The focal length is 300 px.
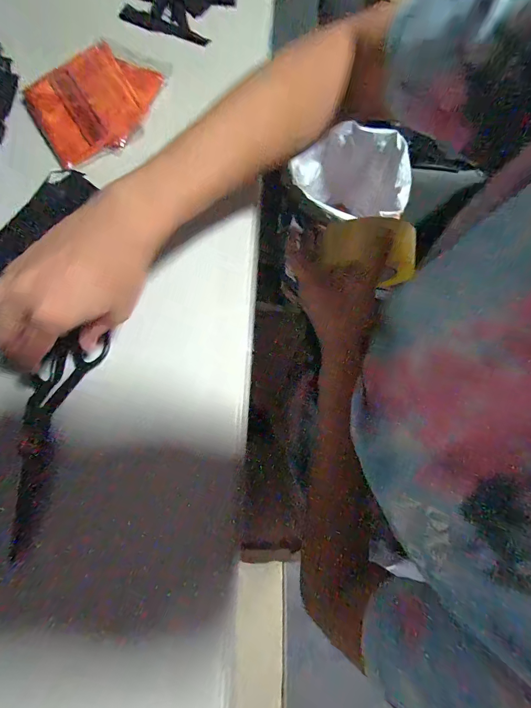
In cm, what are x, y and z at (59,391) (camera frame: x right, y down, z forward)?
(-21.6, 3.9, 31.3)

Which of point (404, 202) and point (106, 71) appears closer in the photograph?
point (106, 71)

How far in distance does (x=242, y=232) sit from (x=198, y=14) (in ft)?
1.17

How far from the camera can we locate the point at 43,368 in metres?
0.31

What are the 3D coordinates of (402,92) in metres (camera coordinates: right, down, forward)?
(0.099, -0.190, 0.217)

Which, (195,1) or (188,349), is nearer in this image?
(188,349)

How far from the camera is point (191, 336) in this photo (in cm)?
36.6

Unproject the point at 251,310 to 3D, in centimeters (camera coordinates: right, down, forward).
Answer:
(-1.8, -5.5, 37.8)

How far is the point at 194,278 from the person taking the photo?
359 millimetres

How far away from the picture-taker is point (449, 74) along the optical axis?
195 millimetres

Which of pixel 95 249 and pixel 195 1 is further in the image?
pixel 195 1

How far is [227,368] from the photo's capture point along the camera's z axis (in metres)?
0.37

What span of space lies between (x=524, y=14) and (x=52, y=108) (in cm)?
47.6

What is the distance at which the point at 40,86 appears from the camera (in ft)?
1.25

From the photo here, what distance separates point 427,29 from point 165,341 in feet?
1.11

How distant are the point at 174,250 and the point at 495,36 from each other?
30.2cm

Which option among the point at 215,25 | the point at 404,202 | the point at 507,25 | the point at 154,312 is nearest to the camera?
the point at 507,25

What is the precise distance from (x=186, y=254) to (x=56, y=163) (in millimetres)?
208

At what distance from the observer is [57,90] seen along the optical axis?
14.78 inches

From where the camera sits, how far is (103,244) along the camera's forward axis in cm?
22.8

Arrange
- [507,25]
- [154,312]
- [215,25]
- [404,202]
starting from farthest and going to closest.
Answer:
1. [404,202]
2. [215,25]
3. [154,312]
4. [507,25]

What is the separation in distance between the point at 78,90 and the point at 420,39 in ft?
1.29

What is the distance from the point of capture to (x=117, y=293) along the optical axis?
237 mm
